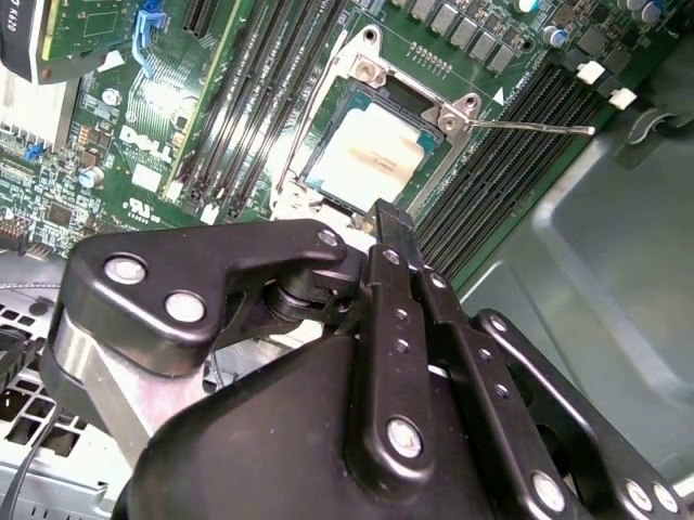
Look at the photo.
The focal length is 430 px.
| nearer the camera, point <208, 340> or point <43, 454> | point <208, 340> |
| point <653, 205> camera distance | 171 mm |
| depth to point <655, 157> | 180 mm |
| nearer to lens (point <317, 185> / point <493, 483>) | point <493, 483> |
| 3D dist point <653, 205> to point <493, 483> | 154 mm |
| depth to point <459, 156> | 215 mm |
